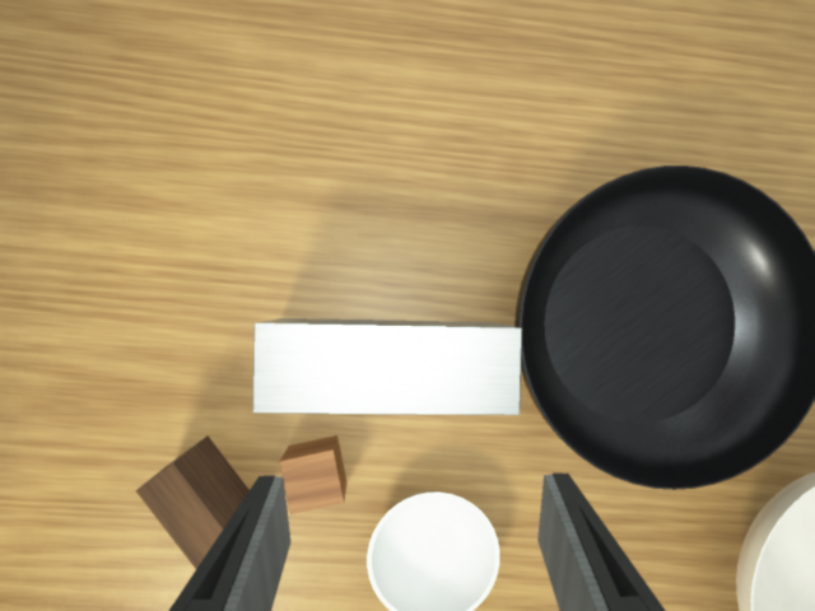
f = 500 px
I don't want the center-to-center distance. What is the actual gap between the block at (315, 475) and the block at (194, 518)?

3 cm.

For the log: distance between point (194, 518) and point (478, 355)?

22 cm.

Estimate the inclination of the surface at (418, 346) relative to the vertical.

90°.

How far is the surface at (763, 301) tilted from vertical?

51°.

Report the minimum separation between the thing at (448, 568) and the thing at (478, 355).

8 cm.

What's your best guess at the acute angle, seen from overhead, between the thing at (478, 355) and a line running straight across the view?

1°.

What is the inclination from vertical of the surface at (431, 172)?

90°.

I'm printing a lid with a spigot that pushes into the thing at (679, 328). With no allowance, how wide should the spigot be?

24 cm.

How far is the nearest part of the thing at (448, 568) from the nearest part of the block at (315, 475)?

3 cm.

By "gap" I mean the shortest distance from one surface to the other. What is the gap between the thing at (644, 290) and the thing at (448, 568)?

8 cm.

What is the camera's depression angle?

86°.

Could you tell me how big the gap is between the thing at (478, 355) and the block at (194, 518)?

7 cm.

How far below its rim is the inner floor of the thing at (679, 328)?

5 cm.

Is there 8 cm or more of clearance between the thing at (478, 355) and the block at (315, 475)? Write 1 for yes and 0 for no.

0

